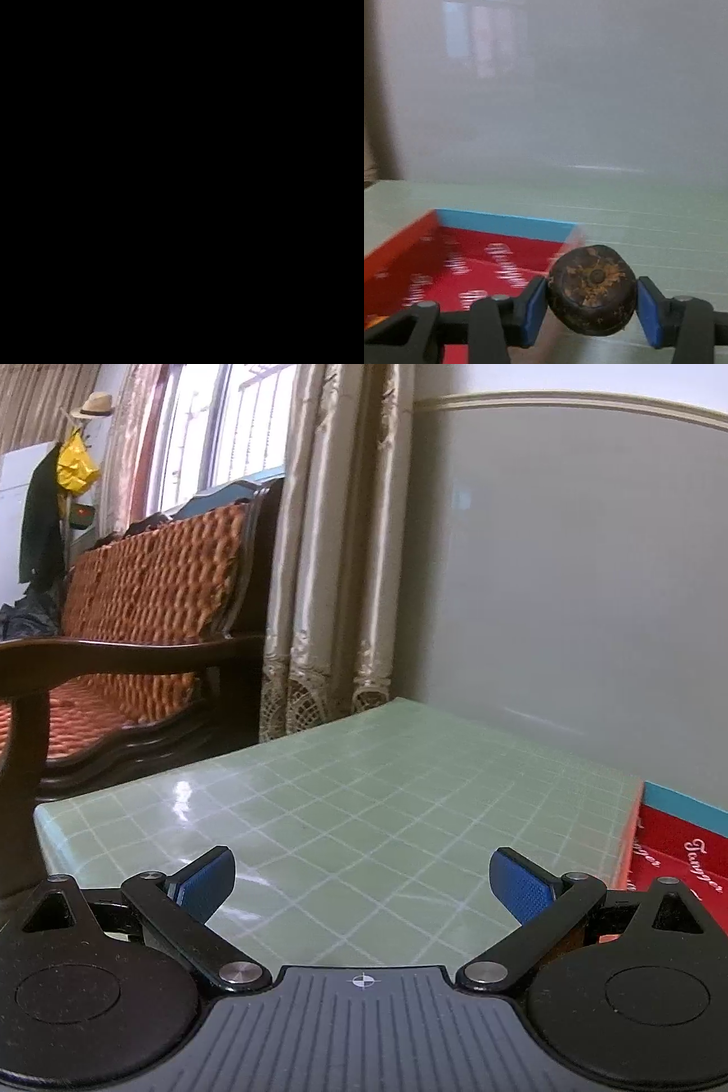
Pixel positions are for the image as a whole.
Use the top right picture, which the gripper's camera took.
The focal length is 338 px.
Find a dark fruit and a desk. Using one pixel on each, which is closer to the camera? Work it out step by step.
Dark fruit: pixel (592, 297), depth ≈ 11.7 cm
Desk: pixel (691, 240), depth ≈ 34.0 cm
Compare the depths: 11.7 < 34.0
Closer to the camera: dark fruit
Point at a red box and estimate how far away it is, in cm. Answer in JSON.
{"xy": [387, 272], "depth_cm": 25.3}
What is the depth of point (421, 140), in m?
0.59
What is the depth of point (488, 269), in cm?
30.7
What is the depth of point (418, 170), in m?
0.62
